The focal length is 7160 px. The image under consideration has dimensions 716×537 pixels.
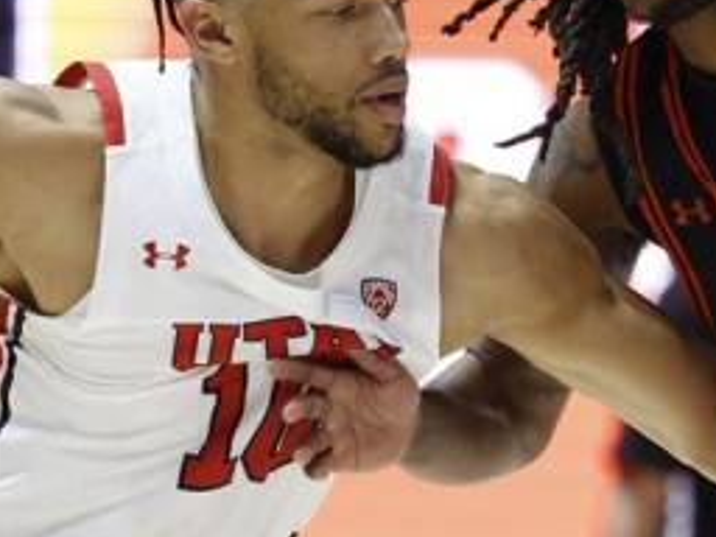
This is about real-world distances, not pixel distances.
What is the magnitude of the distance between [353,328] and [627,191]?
0.53 meters

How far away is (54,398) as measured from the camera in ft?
28.5

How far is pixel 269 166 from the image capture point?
28.6ft

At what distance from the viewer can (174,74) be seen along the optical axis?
8.84 m

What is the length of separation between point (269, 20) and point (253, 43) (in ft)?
0.21

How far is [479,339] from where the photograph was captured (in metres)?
9.52

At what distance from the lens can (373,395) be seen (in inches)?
348

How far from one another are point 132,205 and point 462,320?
2.00 ft

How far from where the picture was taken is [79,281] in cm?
852

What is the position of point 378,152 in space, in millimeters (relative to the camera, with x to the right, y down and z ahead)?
(25, -140, 8629)

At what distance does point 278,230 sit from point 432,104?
5635 mm

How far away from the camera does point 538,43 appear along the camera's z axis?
14.5m

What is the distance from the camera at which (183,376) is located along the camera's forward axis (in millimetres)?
8640

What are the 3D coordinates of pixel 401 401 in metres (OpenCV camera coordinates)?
(0.05, 0.17, 8.91)

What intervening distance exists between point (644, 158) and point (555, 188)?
0.52 meters

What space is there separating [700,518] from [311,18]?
598 cm

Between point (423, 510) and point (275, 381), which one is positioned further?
point (423, 510)

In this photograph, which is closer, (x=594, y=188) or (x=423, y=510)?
(x=594, y=188)

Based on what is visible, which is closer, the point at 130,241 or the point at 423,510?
the point at 130,241

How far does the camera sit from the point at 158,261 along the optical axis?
8502 mm

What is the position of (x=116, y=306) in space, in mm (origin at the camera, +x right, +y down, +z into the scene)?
(-286, 45, 8478)
